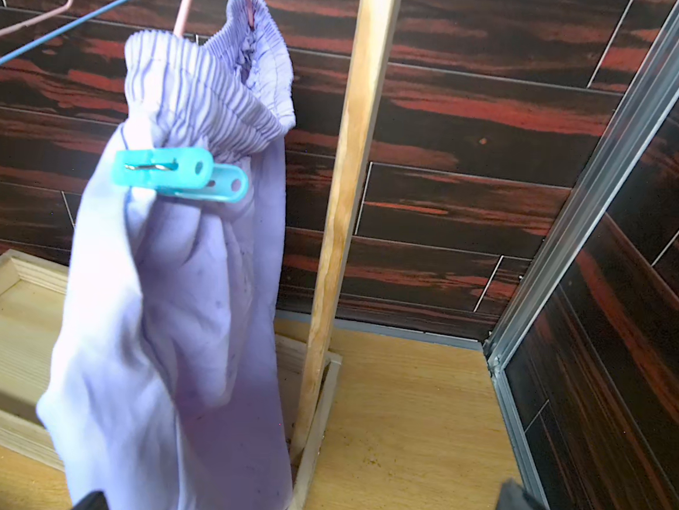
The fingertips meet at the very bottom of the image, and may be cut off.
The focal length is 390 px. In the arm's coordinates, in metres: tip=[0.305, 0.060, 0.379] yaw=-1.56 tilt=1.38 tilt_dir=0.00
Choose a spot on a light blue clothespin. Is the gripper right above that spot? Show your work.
Light blue clothespin: at (183, 173)
Spot straight below the gripper: below the picture
Offset right in the picture ≈ -0.048 m
Offset up in the picture ≈ 0.101 m
Picture right, in the arm's axes = (cos(yaw), sin(yaw)) = (cos(-1.56), sin(-1.56)) = (0.011, -1.000)
Picture up, in the arm's axes = (-sin(yaw), cos(yaw)) = (1.000, 0.011)
Move = offset right · picture right + offset up · picture up = -0.048 · (0.011, -1.000) + 0.101 · (1.000, 0.011) = (0.100, 0.049) m
Target = tip + move = (0.305, 0.060) + (0.100, 0.049) = (0.405, 0.109) m
Distance to move = √(0.100² + 0.049²) = 0.111 m
Lined up (within 0.02 m)? 0.111 ≥ 0.02, so no
